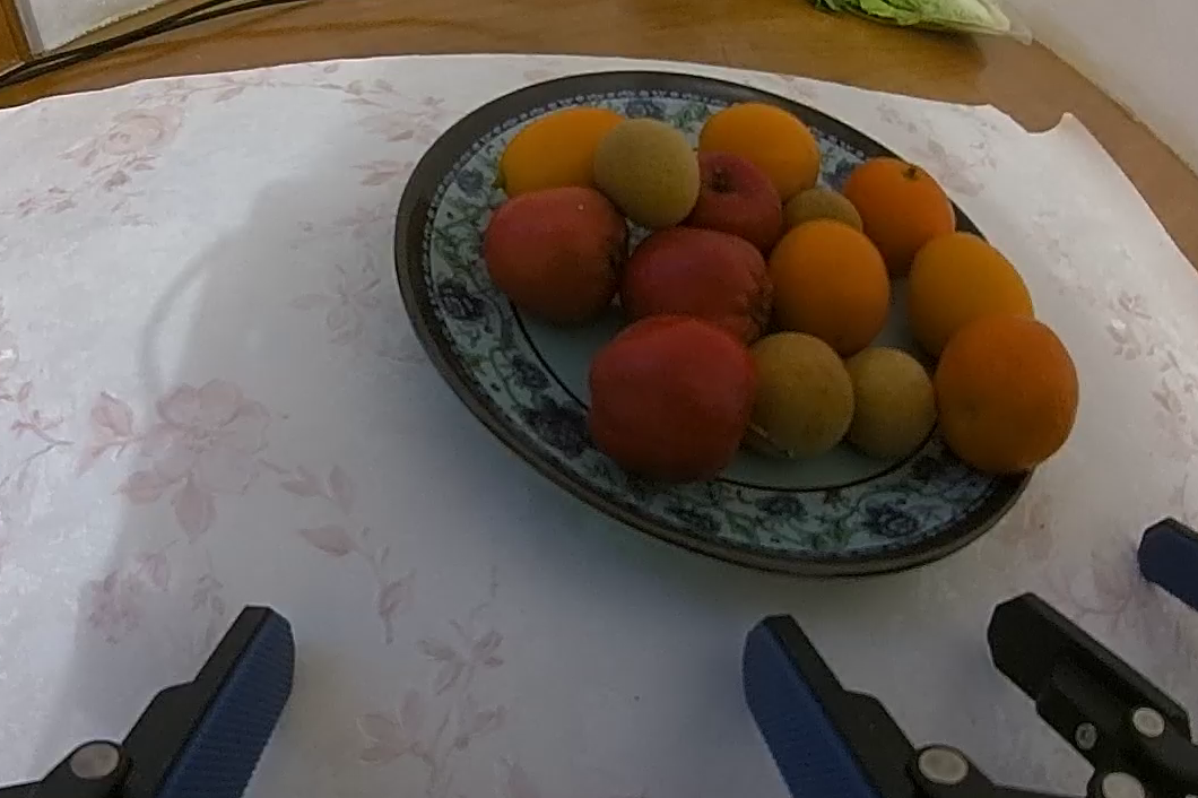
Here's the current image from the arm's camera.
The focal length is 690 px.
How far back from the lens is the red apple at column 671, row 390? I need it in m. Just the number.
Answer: 0.117
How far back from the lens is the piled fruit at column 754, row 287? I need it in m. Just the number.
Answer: 0.134
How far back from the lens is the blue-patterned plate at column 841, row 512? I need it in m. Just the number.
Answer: 0.132
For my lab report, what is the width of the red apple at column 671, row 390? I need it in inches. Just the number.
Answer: 1.2
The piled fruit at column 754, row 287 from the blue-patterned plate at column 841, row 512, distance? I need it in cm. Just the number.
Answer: 5.0
